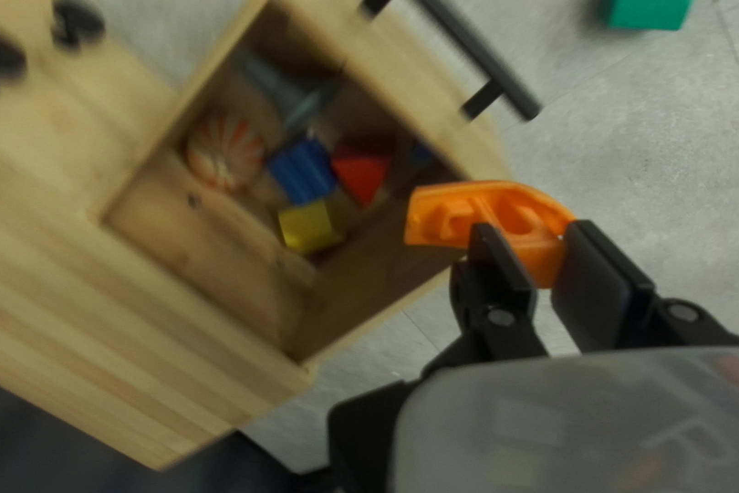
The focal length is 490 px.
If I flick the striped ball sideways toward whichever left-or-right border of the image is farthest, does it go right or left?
right
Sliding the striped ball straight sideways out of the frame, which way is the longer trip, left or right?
right
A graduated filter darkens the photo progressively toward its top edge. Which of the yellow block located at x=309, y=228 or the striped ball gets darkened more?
the striped ball
